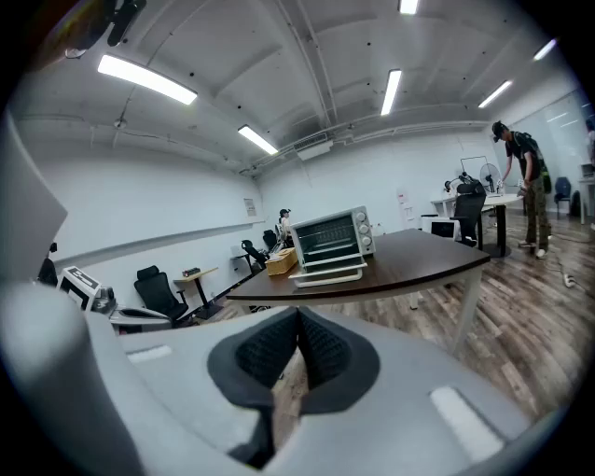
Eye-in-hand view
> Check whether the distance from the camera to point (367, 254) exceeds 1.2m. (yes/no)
no
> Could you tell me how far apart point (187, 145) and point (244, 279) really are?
approximately 3.23m
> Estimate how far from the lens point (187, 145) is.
approximately 1.95m
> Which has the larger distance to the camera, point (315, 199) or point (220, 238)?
point (315, 199)
